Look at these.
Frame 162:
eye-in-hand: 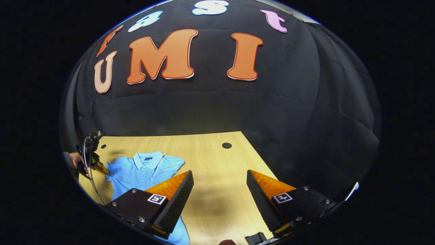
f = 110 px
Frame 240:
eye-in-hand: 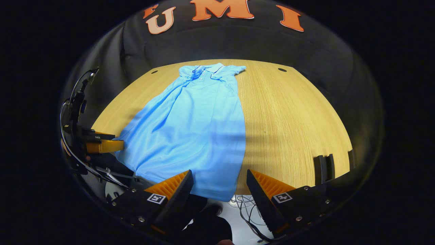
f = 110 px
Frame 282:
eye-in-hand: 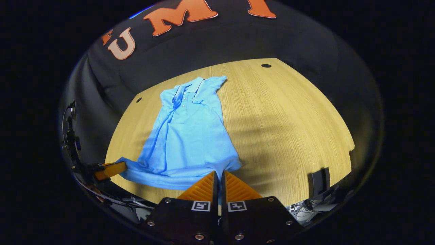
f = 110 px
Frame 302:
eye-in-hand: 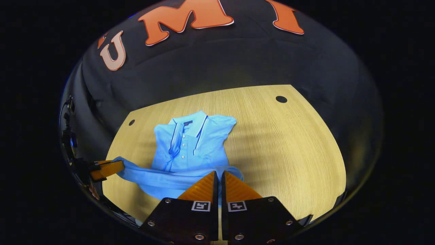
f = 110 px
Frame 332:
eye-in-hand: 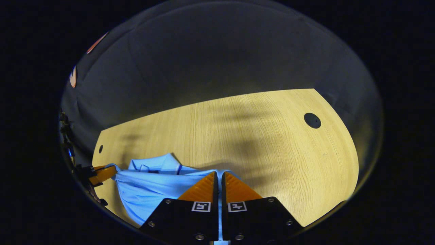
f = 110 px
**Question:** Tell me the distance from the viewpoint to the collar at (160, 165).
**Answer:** 19 cm

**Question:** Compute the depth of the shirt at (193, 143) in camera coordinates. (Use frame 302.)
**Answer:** 33 cm

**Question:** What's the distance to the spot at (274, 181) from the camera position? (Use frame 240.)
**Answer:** 10 cm

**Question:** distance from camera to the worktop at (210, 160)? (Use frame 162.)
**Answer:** 45 cm

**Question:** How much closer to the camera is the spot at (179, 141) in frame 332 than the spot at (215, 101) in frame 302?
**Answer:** 24 cm

